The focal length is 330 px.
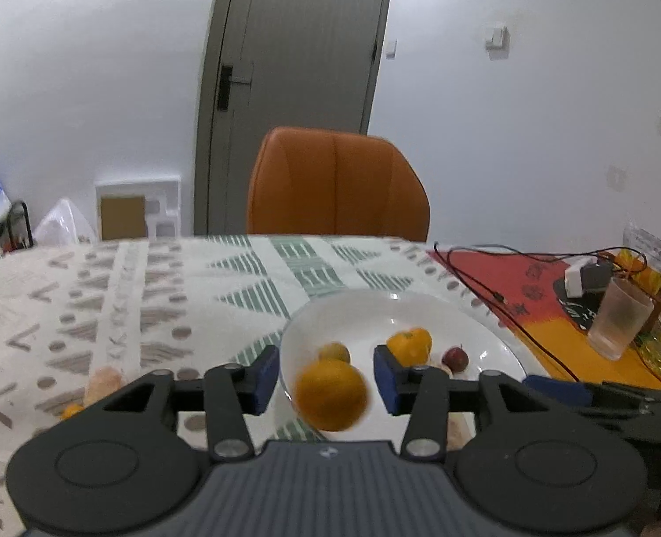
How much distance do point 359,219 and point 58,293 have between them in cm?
66.7

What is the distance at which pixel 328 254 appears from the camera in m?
0.46

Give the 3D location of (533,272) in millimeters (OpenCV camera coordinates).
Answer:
(405, 6, 563)

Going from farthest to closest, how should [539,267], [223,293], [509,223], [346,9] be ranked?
[346,9], [509,223], [539,267], [223,293]

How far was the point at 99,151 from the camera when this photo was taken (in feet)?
3.98

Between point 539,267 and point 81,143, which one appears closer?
point 539,267

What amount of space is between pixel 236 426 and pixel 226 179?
1.62 meters

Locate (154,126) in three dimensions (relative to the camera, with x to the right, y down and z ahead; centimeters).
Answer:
(-83.2, -67.5, 127.9)

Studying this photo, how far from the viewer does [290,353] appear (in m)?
0.23

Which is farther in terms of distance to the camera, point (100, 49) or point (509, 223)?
point (100, 49)

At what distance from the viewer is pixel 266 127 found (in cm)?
148.2

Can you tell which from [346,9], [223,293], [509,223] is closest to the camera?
[223,293]

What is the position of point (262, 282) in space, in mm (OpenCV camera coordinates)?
(-77, 16, 361)

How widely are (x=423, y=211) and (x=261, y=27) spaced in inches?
48.33

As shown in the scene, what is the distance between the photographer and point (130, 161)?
1.30 m

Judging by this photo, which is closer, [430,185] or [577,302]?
[577,302]

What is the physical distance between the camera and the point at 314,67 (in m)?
1.41

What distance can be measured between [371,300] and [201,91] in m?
1.45

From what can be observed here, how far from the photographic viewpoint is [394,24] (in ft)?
4.29

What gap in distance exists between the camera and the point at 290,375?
21.0cm

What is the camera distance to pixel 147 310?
10.94 inches

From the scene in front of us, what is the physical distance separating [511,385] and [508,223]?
0.96 meters

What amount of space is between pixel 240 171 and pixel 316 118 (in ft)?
1.53
